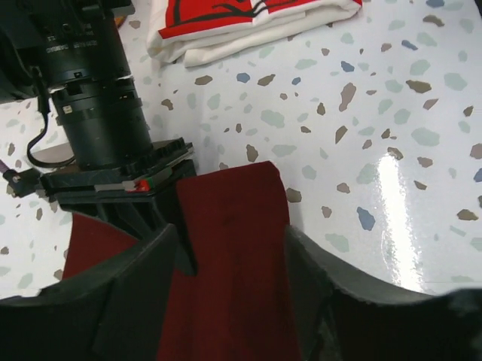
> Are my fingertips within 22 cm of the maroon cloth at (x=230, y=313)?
Yep
